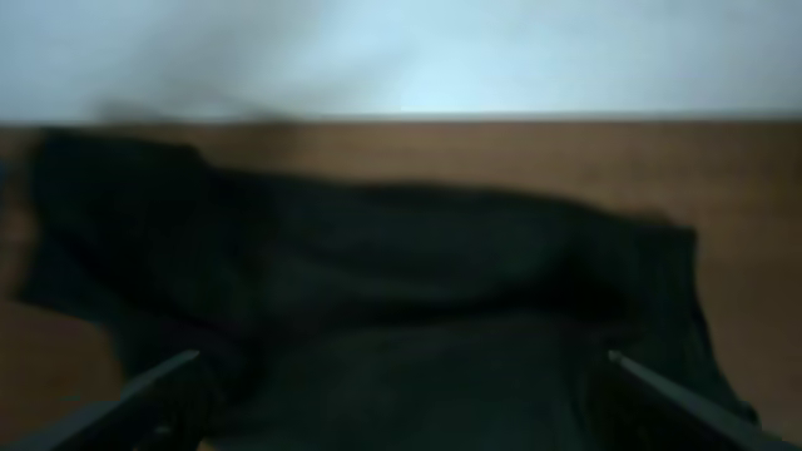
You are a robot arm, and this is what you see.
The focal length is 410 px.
<question>How far does the hand need to go straight ahead to be even with the dark fabric seen at [405, 315]?</question>
<answer>231 millimetres.</answer>
<question>How far must I translate sideways so my jaws align with the dark fabric seen at [405, 315]?</question>
<answer>6 millimetres to the right.</answer>
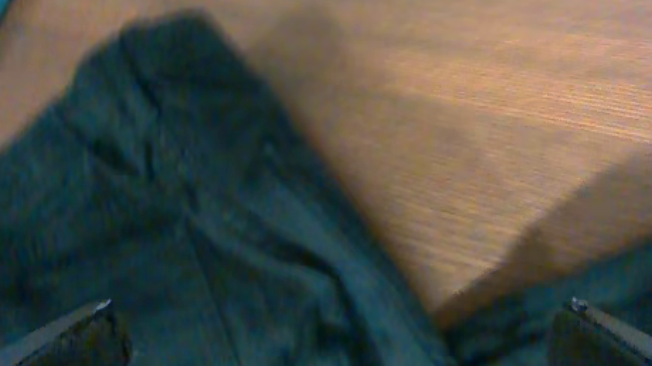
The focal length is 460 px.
<question>How far does the hand need to go straight ahead to be even with the dark cloth seen at [159, 202]?</question>
<answer>166 millimetres.</answer>
<question>How far must I translate sideways so my jaws align with the dark cloth seen at [159, 202]?</question>
<answer>107 millimetres to the left.</answer>
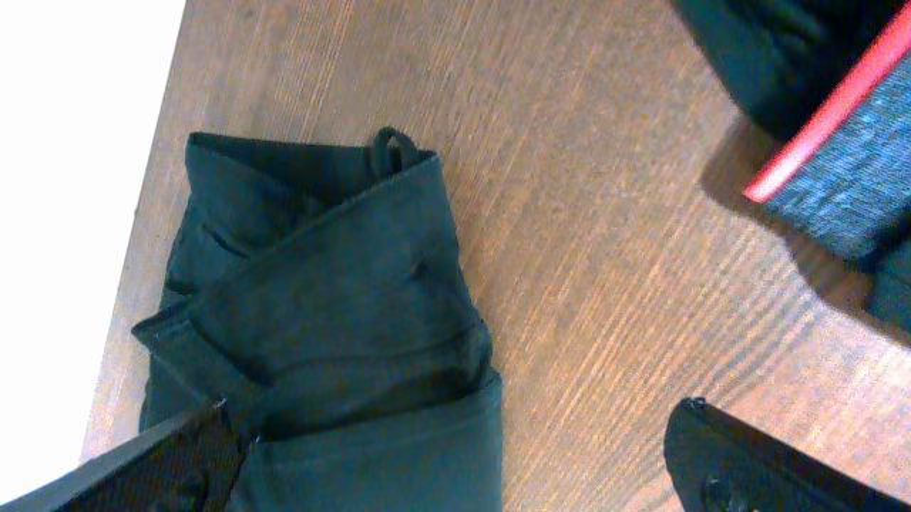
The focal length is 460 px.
<question>How far does the hand need to go straight ahead to be even with the dark fabric seen at [783, 44]?</question>
<answer>123 millimetres.</answer>
<question>How far must I translate sideways so my jaws align with the dark fabric seen at [783, 44]?</question>
<answer>128 millimetres to the right.</answer>
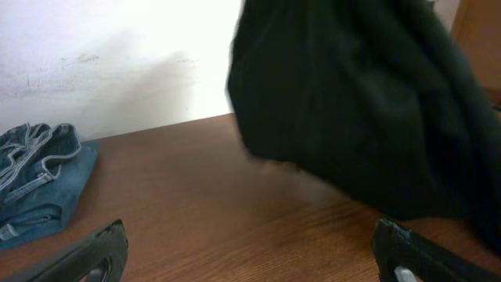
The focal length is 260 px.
<question>How far does the hand need to go straight ahead to be even with the jeans seen at [35, 218]?</question>
<answer>169 millimetres.</answer>
<question>How far must I translate sideways so my jaws align with the jeans seen at [35, 218]?</question>
<answer>269 millimetres to the left.</answer>
